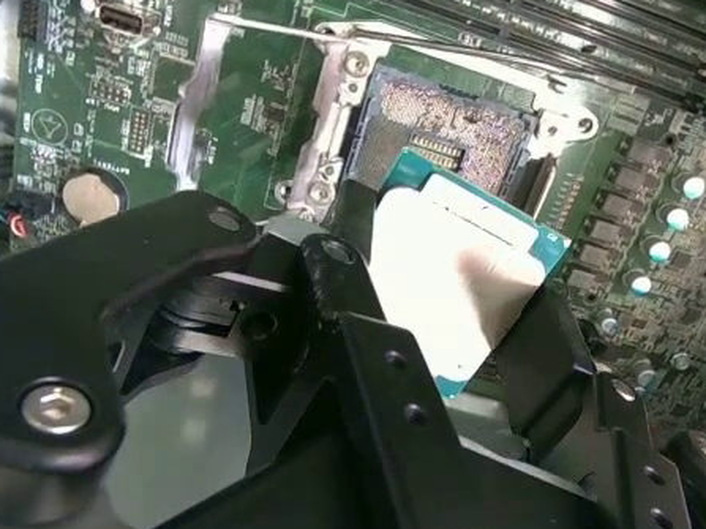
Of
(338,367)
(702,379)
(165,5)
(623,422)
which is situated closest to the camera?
(338,367)

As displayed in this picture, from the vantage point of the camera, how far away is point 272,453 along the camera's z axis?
0.326ft

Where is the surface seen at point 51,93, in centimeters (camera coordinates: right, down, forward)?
(-10.4, -5.9, 22.7)

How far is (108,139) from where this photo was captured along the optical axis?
23.3cm

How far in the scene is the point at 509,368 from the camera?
0.148m

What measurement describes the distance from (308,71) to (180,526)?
0.181 metres

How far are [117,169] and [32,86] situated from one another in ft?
0.125

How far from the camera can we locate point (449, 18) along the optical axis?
0.680 feet

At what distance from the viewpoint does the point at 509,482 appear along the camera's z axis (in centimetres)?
8.7

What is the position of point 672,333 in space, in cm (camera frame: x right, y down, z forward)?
(13.4, 2.9, 25.2)

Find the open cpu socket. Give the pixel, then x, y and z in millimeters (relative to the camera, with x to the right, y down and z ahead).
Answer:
(447, 117), at (33, -51, 219)

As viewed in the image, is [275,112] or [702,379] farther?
[702,379]

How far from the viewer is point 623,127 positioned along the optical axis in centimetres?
21.9

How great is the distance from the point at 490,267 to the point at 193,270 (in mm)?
75

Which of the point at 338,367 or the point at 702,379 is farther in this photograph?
the point at 702,379

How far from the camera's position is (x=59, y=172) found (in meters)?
0.239

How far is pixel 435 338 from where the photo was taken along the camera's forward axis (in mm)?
155

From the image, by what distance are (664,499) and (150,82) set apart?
0.668ft
